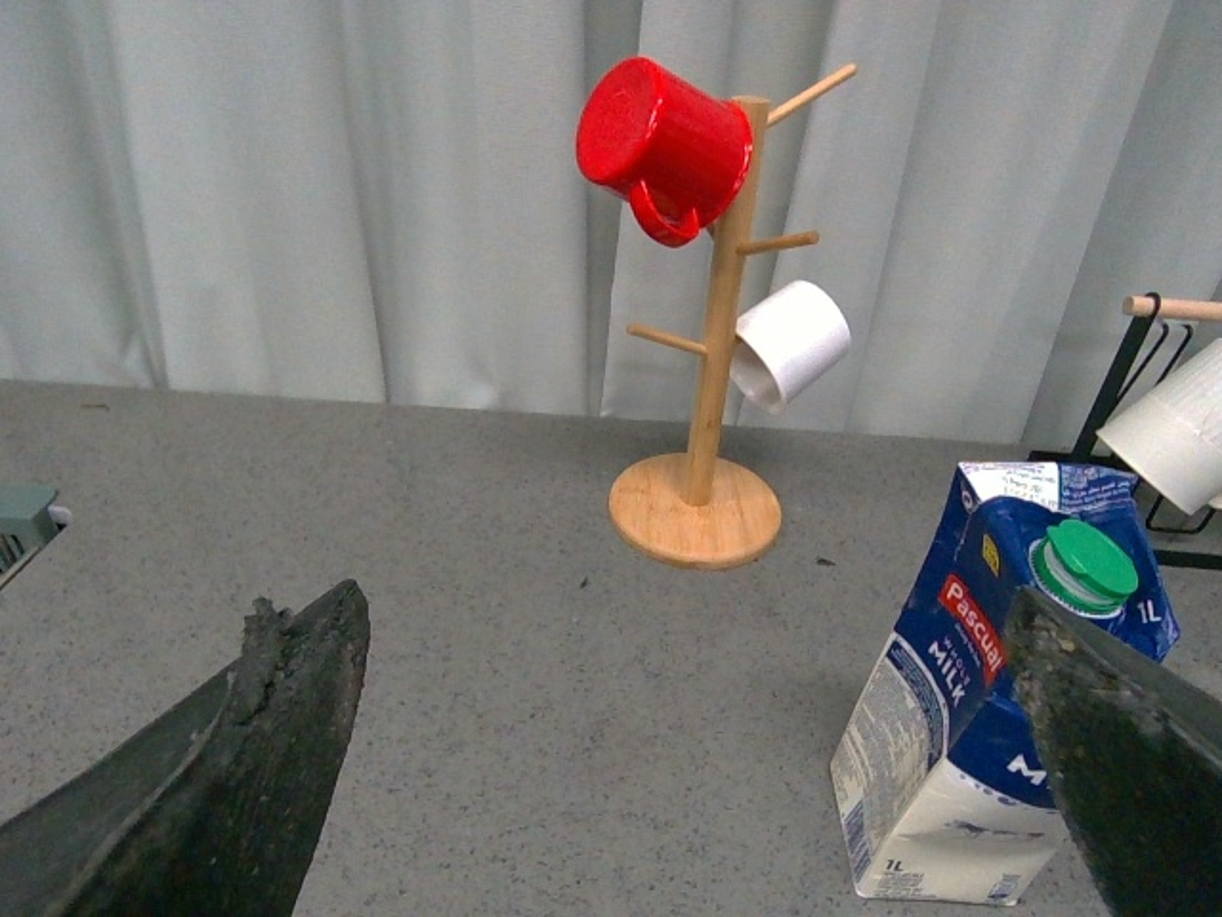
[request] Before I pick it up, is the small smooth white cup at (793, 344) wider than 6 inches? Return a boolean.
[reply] false
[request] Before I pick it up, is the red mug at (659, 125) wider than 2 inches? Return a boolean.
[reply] true
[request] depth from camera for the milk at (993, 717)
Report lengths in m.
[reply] 0.265
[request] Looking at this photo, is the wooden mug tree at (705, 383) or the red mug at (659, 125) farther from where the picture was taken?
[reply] wooden mug tree
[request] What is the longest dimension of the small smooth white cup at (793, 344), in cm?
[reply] 8.9
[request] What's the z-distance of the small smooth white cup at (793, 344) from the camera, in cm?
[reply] 49.5
